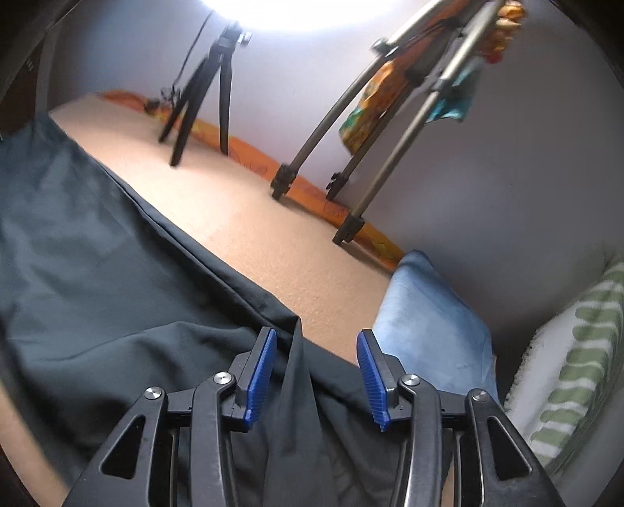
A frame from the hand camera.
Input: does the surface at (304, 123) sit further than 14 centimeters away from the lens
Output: yep
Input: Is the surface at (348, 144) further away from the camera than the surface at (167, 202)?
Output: yep
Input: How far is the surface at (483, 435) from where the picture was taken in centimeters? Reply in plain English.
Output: Depth: 4.4 centimeters.
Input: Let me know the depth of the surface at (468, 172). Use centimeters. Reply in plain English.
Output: Its depth is about 29.5 centimeters.
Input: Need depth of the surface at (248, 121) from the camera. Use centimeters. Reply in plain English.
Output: Roughly 34.4 centimeters.
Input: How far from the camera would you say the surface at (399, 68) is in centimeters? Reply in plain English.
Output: Approximately 19.1 centimeters.
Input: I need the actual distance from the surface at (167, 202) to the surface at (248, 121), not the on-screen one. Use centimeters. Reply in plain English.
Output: Looks like 21.1 centimeters.
